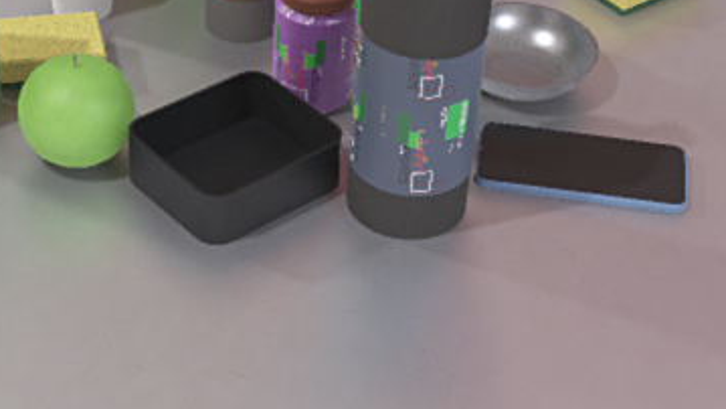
<question>How far is the phone seen at (581, 167) from me, looking through this camera in m? A rough figure will do. Reply in plain English.</question>
<answer>The depth of the phone seen at (581, 167) is 1.3 meters.</answer>
<question>Is it more than 2 meters from the camera to pixel (425, 199)?</question>
<answer>no</answer>
<question>Quick sanity check: pixel (492, 49) more than 2 meters out from the camera?</question>
<answer>no</answer>
